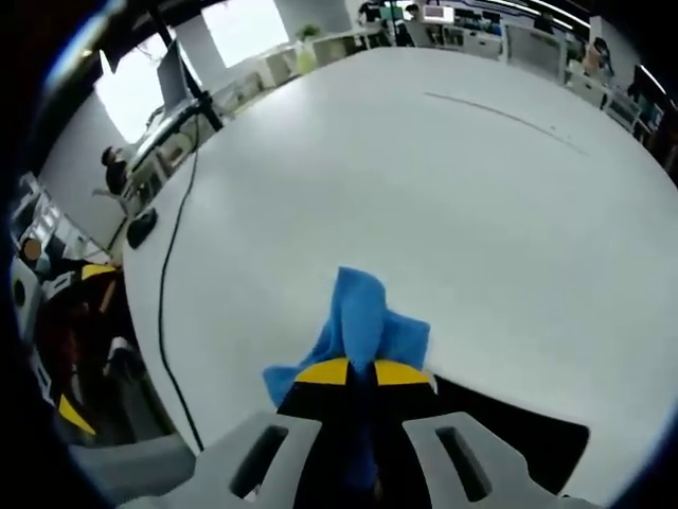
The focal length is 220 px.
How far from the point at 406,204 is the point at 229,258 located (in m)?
0.17

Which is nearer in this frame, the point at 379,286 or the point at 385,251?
the point at 379,286

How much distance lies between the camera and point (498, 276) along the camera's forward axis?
0.447ft

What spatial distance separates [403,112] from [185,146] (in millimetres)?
3953

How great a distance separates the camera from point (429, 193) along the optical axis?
0.605ft

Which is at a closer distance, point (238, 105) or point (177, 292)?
point (177, 292)

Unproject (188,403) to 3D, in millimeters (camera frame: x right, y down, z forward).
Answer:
(-152, 135, 134)

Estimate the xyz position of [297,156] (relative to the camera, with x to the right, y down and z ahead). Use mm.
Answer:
(-68, -131, 259)

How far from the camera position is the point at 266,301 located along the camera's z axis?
167mm

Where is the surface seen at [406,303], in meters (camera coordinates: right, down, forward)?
(0.037, 0.029, 0.143)

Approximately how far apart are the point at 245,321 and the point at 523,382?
0.21 m

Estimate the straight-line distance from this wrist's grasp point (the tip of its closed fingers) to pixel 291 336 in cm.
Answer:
5.7

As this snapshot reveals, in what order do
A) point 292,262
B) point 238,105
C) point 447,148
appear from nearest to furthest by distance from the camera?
point 292,262 < point 447,148 < point 238,105

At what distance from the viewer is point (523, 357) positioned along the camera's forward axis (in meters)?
0.10

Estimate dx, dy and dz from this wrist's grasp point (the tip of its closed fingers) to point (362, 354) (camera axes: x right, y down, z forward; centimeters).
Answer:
(-0.5, -0.9, -2.5)

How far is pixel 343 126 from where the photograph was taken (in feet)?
0.90

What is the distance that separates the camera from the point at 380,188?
0.20 meters

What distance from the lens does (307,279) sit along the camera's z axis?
0.17 metres

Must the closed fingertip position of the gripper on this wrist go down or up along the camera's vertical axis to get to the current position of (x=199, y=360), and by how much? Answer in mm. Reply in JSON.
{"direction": "down", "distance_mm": 36}

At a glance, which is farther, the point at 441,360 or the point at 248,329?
the point at 248,329

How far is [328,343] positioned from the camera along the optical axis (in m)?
0.12

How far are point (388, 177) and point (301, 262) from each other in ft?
0.38

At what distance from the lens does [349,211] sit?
192 mm

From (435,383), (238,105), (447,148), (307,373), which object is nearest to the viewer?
(307,373)

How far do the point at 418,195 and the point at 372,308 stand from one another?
11.8 cm

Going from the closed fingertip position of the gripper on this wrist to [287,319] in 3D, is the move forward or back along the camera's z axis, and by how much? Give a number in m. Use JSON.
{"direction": "forward", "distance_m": 0.028}

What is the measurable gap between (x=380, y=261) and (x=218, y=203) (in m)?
0.23
